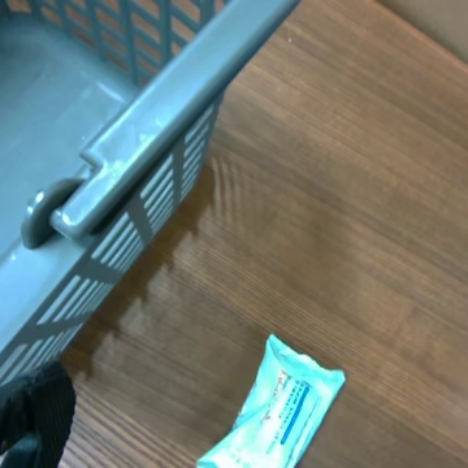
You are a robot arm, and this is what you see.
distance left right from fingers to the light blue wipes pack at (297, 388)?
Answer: 1.2 centimeters to the right
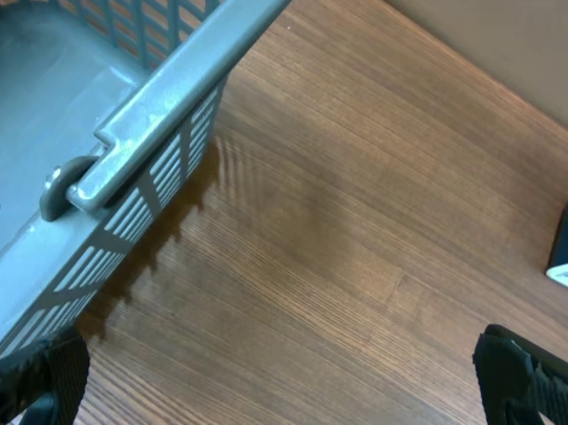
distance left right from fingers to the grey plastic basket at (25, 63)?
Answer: 24.0 centimeters to the left
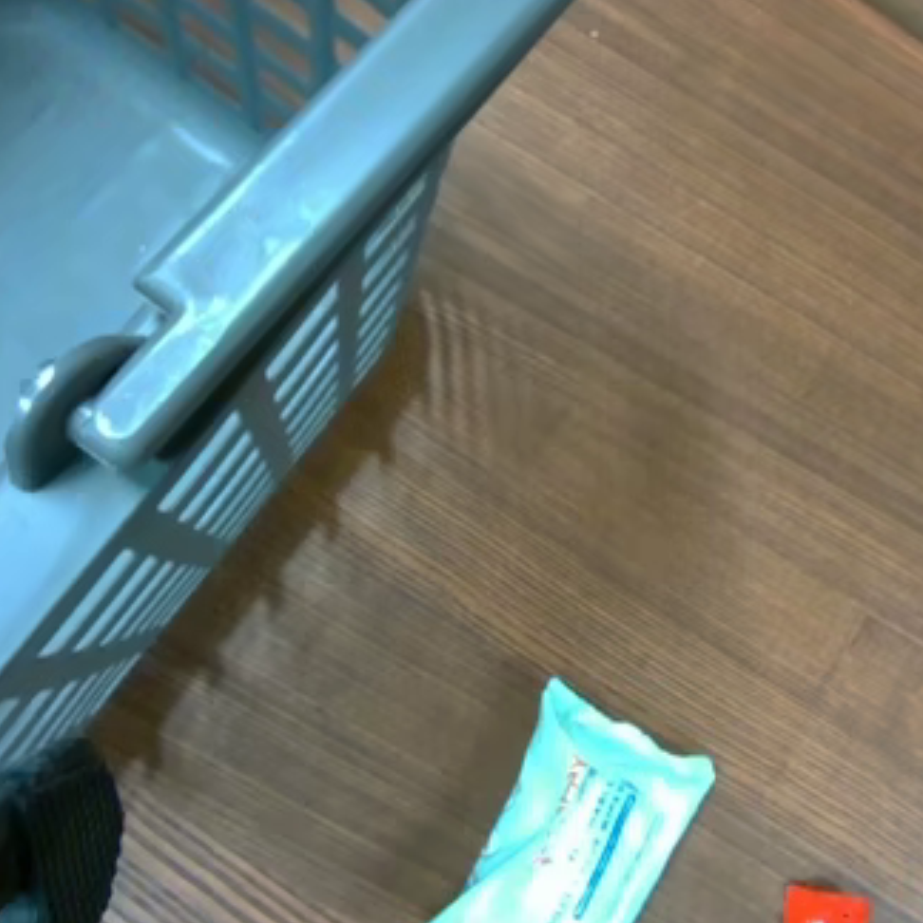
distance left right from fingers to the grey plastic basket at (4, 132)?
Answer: 22.8 centimeters to the left
